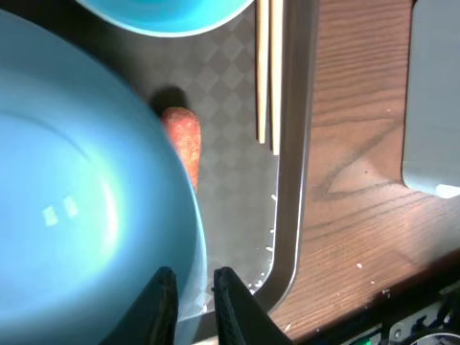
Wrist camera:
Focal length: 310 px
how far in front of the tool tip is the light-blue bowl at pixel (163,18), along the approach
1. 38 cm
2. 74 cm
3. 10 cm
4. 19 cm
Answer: 3. 10 cm
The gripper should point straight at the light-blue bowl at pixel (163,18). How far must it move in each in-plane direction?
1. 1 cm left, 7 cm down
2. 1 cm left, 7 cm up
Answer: 2. 1 cm left, 7 cm up
